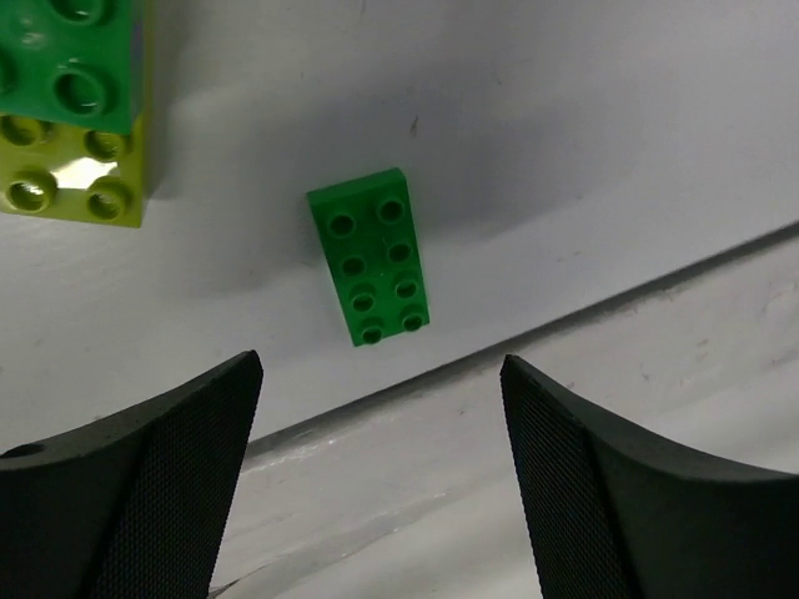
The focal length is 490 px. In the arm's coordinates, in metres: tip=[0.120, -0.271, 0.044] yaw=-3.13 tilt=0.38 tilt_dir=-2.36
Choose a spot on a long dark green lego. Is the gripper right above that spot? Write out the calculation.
Long dark green lego: pixel (362, 215)
Spot straight below the gripper: (358, 305)
Error right in the picture: about 0.002 m
Error up in the picture: about 0.033 m
Picture right, in the arm's axes = (cos(yaw), sin(yaw)) = (cos(-3.13), sin(-3.13)) = (-1.000, -0.012)
Picture up, in the arm's axes = (-sin(yaw), cos(yaw)) = (0.012, -1.000)
Move = error right * picture right + error up * picture up = 0.002 * (-1.000, -0.012) + 0.033 * (0.012, -1.000) = (-0.002, -0.033) m
New position = tip + move = (0.120, -0.271) + (-0.002, -0.033) = (0.118, -0.304) m
Length of the move = sqrt((-0.002)^2 + (-0.033)^2) = 0.033 m
Lined up (within 0.02 m)? 0.033 >= 0.02, so no
